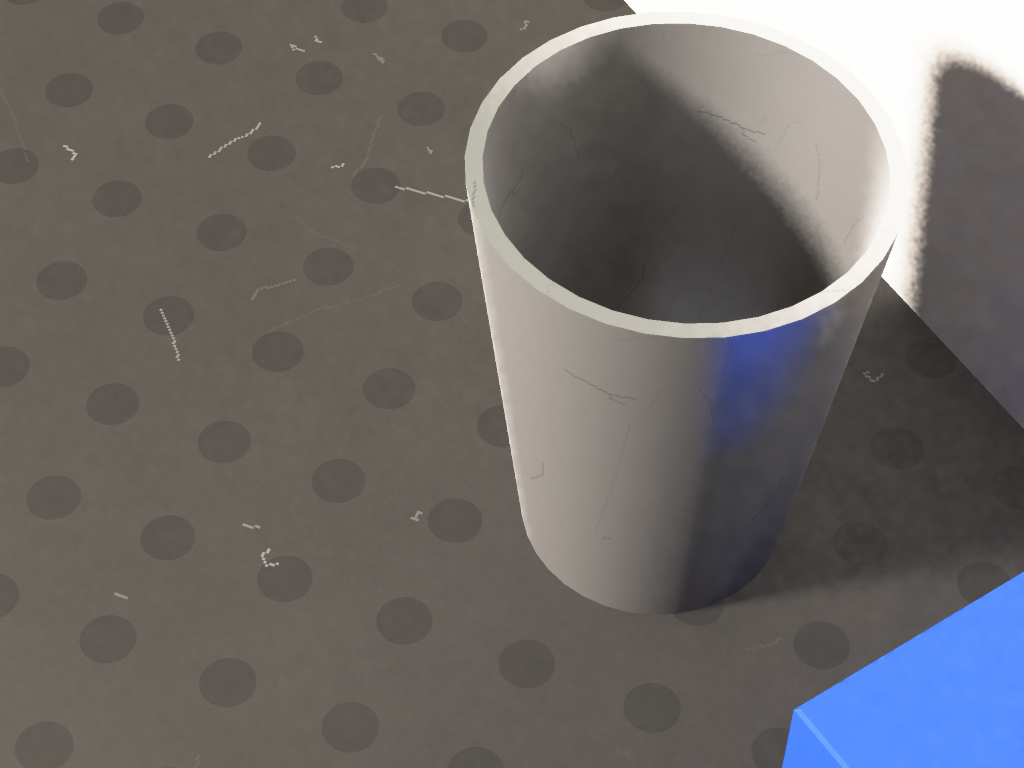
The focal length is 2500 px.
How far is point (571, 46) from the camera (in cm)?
43.4
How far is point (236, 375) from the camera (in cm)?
51.2
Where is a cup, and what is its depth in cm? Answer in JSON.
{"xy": [677, 228], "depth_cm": 47.1}
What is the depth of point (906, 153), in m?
0.501
